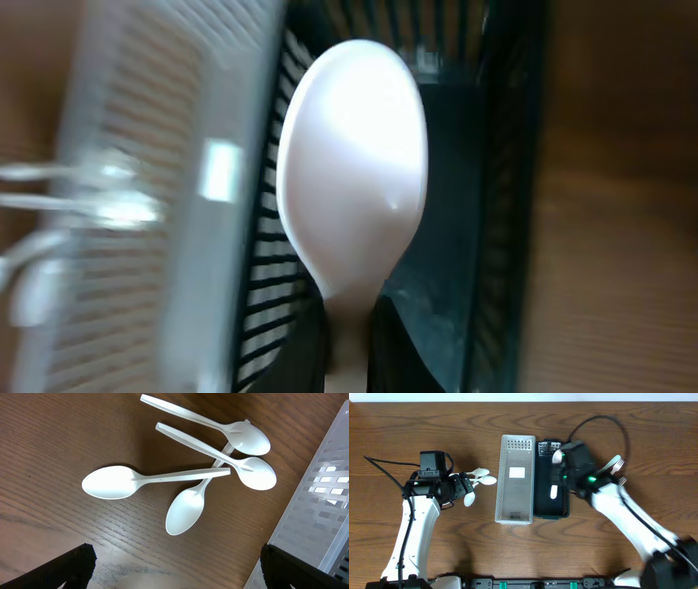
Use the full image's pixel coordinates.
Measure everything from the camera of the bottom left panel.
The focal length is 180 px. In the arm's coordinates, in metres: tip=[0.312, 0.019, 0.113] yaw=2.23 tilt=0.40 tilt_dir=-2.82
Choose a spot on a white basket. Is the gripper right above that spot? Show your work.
White basket: pixel (327, 486)
Going straight down, the gripper lands at: (160, 510)
Gap right in the picture ≈ 0.178 m
Gap up in the picture ≈ 0.033 m
Picture right, in the arm's axes = (cos(yaw), sin(yaw)) = (cos(2.23), sin(2.23)) = (-0.612, 0.790)
Picture up, in the arm's axes = (-sin(yaw), cos(yaw)) = (-0.790, -0.612)
Move = gap right · picture right + gap up · picture up = 0.178 · (-0.612, 0.790) + 0.033 · (-0.790, -0.612) = (-0.135, 0.120) m
Goal = tip + move = (0.312, 0.019) + (-0.135, 0.120) = (0.177, 0.139) m
Distance to move = √((-0.135)² + 0.120²) = 0.181 m
Lined up (within 0.02 m)? 0.181 ≥ 0.02, so no
